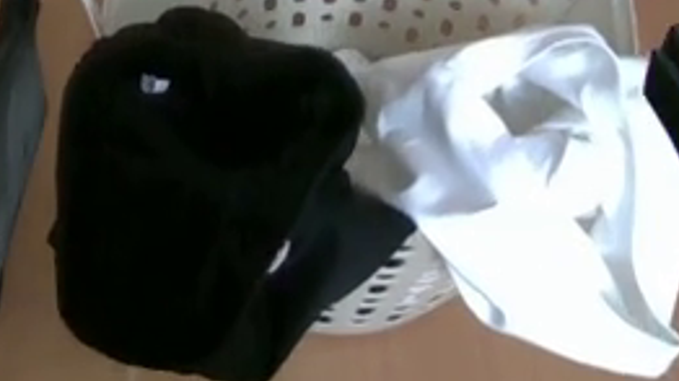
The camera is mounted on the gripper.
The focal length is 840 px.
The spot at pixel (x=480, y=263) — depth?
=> 49.2 cm
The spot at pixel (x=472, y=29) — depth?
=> 83.4 cm
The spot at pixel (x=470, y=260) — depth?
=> 49.3 cm
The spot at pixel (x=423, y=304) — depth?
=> 73.2 cm
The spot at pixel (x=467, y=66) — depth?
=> 56.2 cm
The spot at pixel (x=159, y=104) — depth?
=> 49.9 cm
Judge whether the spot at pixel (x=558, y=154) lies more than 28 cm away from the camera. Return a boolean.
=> True
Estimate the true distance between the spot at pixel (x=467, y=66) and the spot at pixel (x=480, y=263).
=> 14.2 cm
